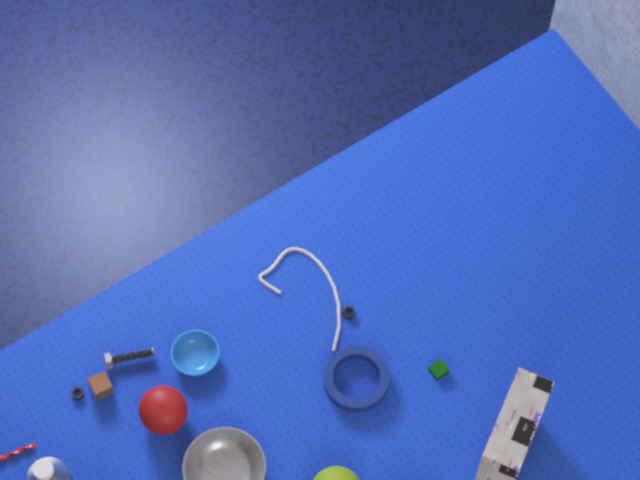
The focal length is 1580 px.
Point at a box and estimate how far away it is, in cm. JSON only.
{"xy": [515, 427], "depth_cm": 232.6}
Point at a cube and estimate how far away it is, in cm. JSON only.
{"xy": [100, 385], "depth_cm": 252.1}
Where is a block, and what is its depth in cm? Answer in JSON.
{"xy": [438, 369], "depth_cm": 254.8}
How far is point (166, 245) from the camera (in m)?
3.34
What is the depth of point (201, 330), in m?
2.57
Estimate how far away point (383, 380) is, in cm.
252.9
